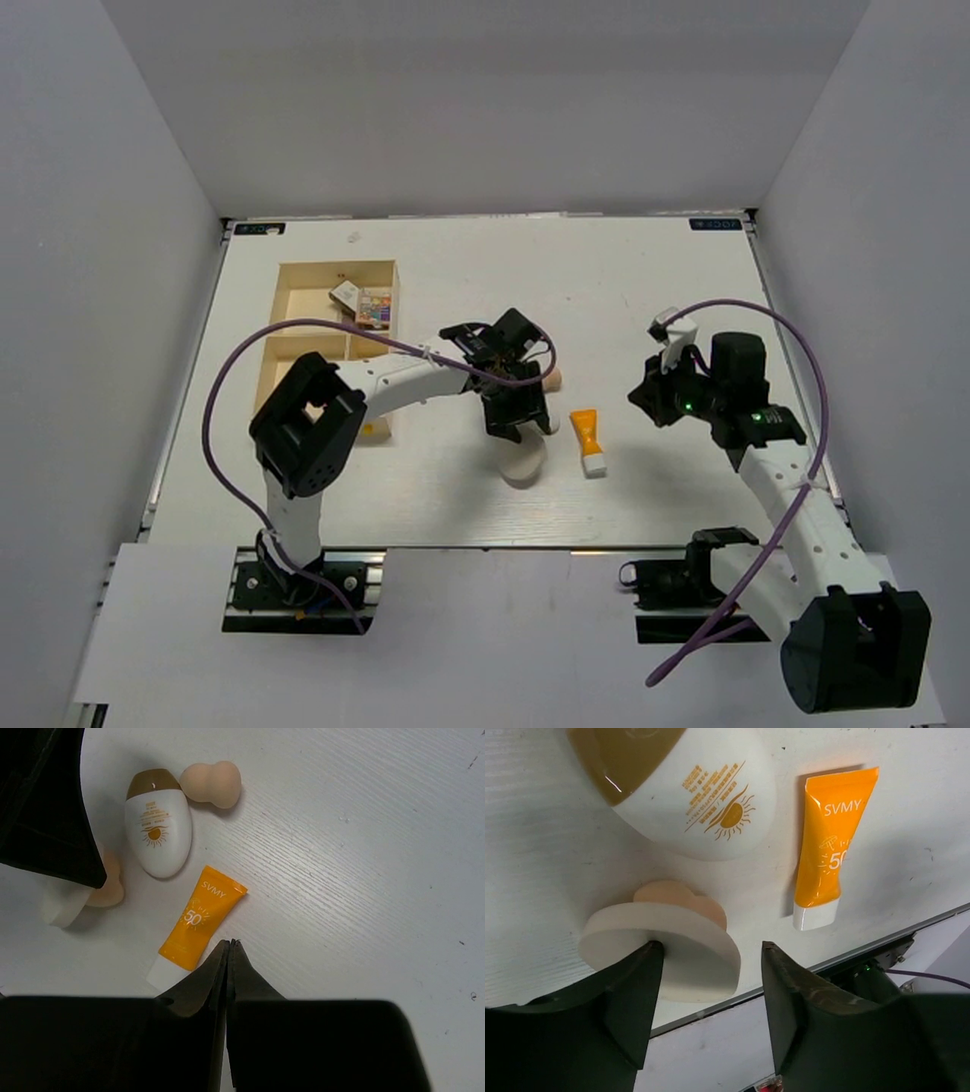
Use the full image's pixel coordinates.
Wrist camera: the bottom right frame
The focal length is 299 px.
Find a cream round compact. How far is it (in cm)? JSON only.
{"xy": [667, 948], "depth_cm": 14.1}
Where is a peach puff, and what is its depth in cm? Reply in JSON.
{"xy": [683, 897], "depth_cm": 15.6}
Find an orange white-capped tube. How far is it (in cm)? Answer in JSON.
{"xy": [829, 841], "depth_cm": 17.1}
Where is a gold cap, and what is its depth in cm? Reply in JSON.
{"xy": [625, 757], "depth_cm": 9.5}
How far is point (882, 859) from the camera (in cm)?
25.2
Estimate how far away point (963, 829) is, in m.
0.279
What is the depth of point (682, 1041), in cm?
32.4
